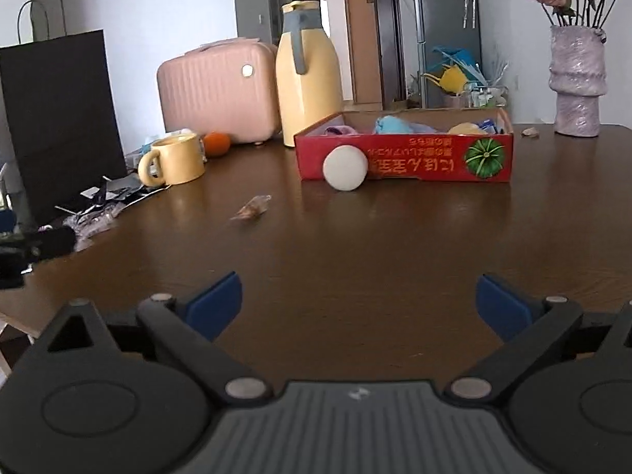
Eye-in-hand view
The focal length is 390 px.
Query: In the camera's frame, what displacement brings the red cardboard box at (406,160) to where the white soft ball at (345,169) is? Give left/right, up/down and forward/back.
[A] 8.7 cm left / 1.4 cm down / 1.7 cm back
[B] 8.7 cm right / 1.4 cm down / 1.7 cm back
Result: A
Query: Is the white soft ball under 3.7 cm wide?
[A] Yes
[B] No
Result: B
